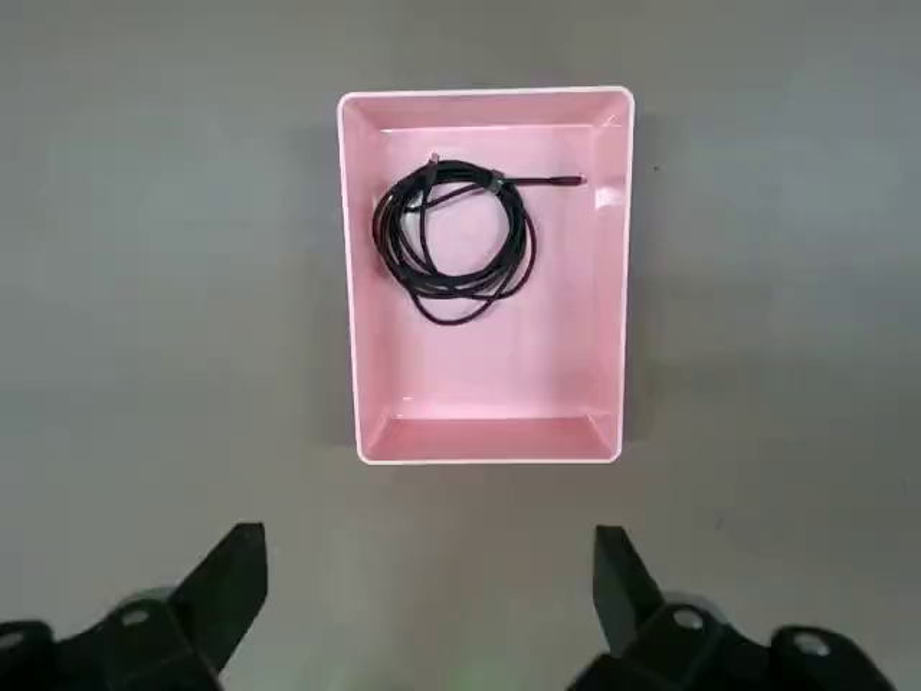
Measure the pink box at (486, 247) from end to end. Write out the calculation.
Physical size ≈ 32.4 cm
Edge pixels: (486, 91), (486, 462)
Size in pixels = 462 - 91 = 371 px
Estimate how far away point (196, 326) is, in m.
0.594
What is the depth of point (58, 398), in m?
0.615
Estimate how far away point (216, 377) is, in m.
0.606
